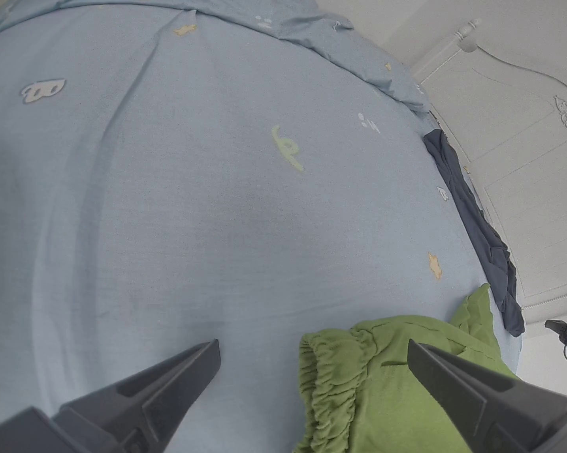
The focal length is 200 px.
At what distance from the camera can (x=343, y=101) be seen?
29.2 cm

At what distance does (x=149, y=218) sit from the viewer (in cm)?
10.4

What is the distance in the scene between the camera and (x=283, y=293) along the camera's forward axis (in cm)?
11.8

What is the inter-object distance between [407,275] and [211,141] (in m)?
0.21

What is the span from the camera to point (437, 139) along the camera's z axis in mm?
429

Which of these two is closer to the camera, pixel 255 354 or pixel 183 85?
pixel 255 354

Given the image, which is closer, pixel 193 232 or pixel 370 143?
pixel 193 232

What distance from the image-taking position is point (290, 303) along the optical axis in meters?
0.12

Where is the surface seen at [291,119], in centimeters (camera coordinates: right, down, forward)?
(0.6, -11.0, 20.1)

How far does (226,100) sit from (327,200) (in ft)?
0.42

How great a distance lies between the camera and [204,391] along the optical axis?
77 millimetres

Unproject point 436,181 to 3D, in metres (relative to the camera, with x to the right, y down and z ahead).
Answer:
(0.320, -0.105, 0.362)

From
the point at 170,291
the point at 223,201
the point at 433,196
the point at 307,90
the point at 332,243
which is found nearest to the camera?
the point at 170,291

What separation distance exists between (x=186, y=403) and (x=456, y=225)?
0.47 m

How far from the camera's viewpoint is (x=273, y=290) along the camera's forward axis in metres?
0.12

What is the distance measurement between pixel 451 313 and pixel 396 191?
177 mm

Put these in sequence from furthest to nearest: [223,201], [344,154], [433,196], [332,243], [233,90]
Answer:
[433,196] → [344,154] → [233,90] → [332,243] → [223,201]

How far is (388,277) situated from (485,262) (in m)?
0.41

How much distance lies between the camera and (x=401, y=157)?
30.6cm

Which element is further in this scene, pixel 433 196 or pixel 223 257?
pixel 433 196

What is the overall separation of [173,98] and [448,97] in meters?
1.19

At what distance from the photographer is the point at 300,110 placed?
0.715ft

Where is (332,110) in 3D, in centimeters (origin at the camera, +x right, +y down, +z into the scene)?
(6.3, -16.0, 25.7)
